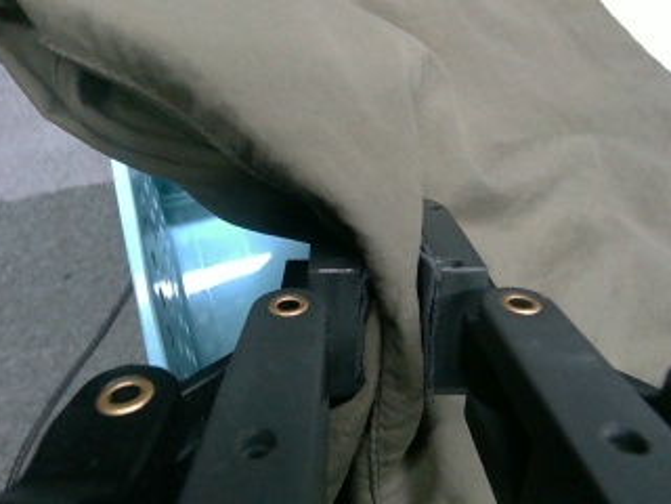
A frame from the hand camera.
Q1. At which pixel can you see a blue basket, and how far away, in meters? Format: JSON
A1. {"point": [204, 276], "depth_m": 0.24}

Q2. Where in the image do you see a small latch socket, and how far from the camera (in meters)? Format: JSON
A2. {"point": null, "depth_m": null}

Q3. What distance is there between pixel (342, 381) and pixel (217, 299)? Give it in meters. Roughly is fine. Format: JSON
A3. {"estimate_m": 0.17}

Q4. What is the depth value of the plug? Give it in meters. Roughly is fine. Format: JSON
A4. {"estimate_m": null}

